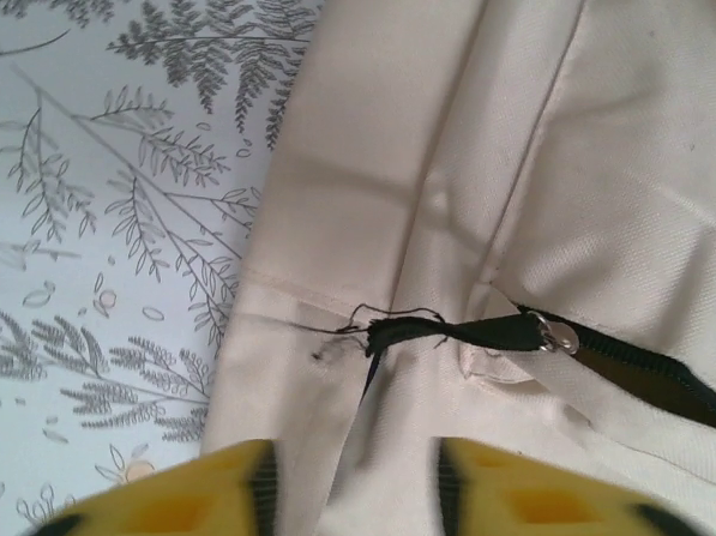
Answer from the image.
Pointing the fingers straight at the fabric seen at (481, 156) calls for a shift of 40 millimetres right and 45 millimetres up.
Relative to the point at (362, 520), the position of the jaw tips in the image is higher.
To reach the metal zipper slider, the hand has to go right.
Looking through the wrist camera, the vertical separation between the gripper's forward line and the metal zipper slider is 5 millimetres up.
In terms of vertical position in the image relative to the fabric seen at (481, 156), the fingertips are further down.
